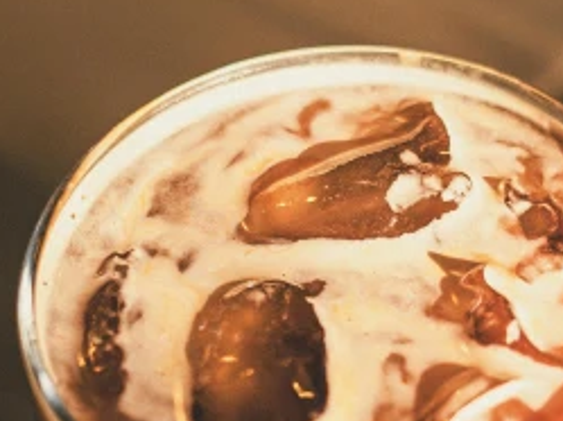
The vector from the ice cube at (360, 184) to point (91, 19) has a length of 16.4 centimetres.
The ice cube at (360, 184) has a depth from the camera of 42.3 centimetres.
distance from point (177, 250) to point (532, 218) is roughly 4.6 centimetres
For point (91, 19) versus point (347, 419), the deeper object is point (91, 19).
The distance between the camera and point (532, 218) comes out to 42.2 centimetres.
The camera is separated from point (177, 250) by 41.7 centimetres.
